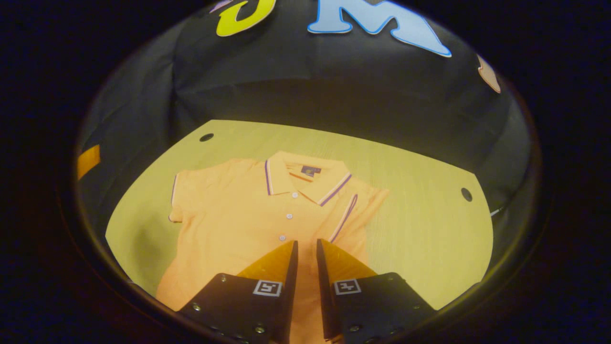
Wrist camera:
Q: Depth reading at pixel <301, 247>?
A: 7.5in
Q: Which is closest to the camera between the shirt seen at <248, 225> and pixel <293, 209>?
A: the shirt seen at <248, 225>
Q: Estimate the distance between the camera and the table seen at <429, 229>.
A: 8.1in
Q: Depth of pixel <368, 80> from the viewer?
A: 11.5in
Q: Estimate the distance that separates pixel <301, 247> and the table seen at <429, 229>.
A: 9.6in
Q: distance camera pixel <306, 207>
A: 9.9in
